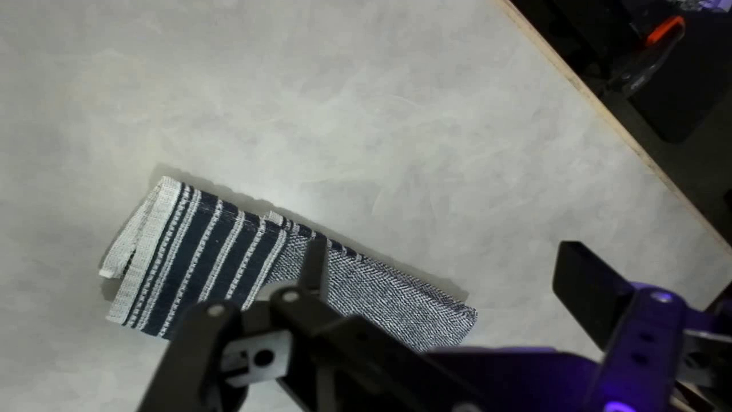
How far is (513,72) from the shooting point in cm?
40.0

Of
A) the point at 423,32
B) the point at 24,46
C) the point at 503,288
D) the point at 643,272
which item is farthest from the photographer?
the point at 643,272

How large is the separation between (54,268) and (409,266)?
0.326 metres

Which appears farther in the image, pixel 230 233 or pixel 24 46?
pixel 230 233

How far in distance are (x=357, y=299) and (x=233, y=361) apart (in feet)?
1.054

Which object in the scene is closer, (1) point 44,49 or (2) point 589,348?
(1) point 44,49

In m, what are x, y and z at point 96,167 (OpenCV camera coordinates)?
(-0.202, -0.030, 0.315)

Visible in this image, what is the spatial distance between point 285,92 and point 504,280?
362mm

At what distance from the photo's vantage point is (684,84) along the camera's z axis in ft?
1.638

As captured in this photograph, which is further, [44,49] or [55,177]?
[55,177]

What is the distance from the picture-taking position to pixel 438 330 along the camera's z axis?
1.521 feet

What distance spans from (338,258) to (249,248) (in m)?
0.082

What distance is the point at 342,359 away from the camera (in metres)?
0.086

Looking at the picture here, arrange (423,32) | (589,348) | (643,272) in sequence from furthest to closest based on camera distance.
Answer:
1. (589,348)
2. (643,272)
3. (423,32)

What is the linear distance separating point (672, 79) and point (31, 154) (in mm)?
633

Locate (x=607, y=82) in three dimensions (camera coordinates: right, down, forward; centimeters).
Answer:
(26.3, -13.7, 45.8)

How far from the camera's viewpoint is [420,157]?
1.334 ft

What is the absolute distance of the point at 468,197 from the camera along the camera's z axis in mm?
451

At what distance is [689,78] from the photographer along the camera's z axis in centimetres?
49.7

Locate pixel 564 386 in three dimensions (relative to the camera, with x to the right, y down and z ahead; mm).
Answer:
(40, 36, 86)

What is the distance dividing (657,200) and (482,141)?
1.025 ft

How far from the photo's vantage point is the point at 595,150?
1.581ft

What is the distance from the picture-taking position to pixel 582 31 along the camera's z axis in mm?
432
